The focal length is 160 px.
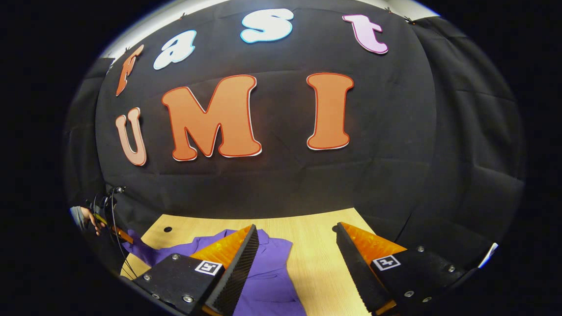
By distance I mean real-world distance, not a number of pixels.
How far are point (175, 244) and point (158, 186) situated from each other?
12.31 inches

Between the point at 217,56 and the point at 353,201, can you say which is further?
the point at 353,201

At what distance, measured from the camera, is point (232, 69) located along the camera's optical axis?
0.396 meters

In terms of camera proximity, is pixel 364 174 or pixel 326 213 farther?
pixel 326 213

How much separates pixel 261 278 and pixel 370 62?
2.931ft

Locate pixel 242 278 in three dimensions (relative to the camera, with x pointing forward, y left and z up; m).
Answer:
(0.078, 0.029, -0.096)

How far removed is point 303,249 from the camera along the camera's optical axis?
48.2 centimetres

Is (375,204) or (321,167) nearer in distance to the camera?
(321,167)

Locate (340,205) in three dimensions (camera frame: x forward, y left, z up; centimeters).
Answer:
(68.4, -28.0, -25.7)

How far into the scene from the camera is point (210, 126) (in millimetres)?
463

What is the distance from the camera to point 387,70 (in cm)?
40.5

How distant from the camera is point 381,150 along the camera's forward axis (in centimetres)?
54.8

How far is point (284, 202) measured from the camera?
2.124 feet

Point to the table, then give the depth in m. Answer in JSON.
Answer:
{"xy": [320, 261], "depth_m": 0.411}

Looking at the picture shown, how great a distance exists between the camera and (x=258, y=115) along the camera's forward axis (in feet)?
1.534

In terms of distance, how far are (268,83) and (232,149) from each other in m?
0.265

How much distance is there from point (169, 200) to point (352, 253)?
82.0cm

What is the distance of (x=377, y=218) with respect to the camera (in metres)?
0.690
